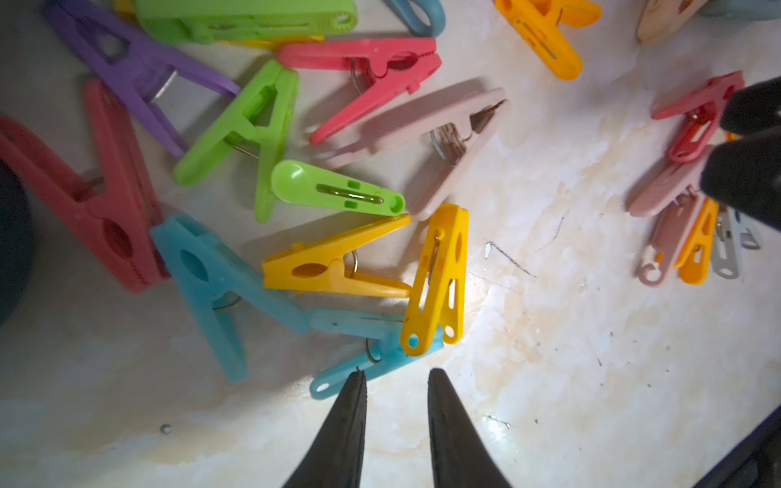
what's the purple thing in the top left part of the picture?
it's a plastic clothes peg.
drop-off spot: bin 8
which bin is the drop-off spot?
the drop-off spot is bin 8.
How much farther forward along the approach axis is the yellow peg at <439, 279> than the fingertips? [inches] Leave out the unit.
0.9
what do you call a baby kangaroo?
a joey
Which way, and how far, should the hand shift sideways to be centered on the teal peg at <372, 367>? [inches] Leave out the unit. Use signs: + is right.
-0.3
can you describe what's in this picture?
a bunch of colourful plastic clothes pegs are scattered on a pale, slightly dirty surface, with dark gripper fingers poking in at the edges.
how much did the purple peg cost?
can't tell from the photo
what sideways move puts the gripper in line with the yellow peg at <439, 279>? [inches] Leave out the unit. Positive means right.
0.7
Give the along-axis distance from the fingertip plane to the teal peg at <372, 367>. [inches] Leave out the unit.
0.6
